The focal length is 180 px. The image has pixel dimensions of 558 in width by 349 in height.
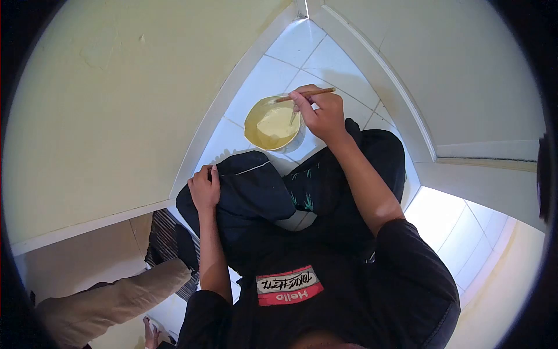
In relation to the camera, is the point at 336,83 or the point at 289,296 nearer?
the point at 289,296

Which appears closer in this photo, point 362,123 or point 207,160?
point 362,123

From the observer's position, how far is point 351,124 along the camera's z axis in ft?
1.323

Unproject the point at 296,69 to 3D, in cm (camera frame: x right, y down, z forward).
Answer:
(7.3, -39.3, 55.8)

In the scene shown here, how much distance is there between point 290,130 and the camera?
0.543 metres

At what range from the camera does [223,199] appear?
0.492 m

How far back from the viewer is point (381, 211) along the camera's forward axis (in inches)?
13.02

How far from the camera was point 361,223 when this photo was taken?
42.6cm

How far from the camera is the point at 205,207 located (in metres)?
0.458

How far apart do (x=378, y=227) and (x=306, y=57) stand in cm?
60.3

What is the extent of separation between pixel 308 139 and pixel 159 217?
2.672 ft

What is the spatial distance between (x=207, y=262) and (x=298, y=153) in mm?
439

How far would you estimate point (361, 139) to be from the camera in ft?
1.328

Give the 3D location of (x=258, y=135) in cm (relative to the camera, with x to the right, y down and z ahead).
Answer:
(-5.9, -13.9, 56.4)

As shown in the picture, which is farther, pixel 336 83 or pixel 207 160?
pixel 207 160

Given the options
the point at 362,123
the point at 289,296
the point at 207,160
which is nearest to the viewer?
the point at 289,296

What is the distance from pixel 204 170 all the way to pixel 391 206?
0.495 metres

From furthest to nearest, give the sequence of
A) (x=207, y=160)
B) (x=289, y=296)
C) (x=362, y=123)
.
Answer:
(x=207, y=160) → (x=362, y=123) → (x=289, y=296)

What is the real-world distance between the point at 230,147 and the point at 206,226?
31.8 centimetres

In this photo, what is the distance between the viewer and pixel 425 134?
35.5 centimetres

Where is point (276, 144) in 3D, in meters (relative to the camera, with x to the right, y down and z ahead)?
(-0.001, -0.105, 0.555)

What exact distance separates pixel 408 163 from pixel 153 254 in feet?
4.478

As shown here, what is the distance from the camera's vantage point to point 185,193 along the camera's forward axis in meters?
0.532
